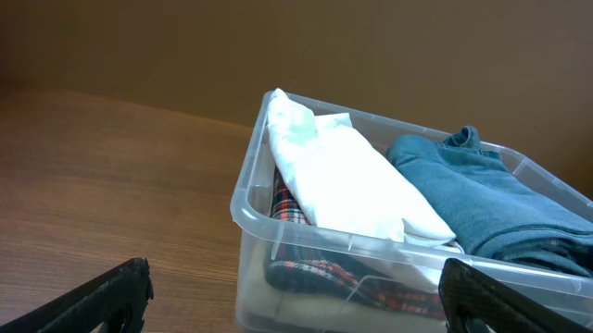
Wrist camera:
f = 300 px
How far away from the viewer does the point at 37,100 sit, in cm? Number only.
49.9

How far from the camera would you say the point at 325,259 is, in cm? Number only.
18.9

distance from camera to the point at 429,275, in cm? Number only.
19.6

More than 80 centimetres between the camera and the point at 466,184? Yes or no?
no

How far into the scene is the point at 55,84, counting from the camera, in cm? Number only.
55.6

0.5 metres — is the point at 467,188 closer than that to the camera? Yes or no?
yes

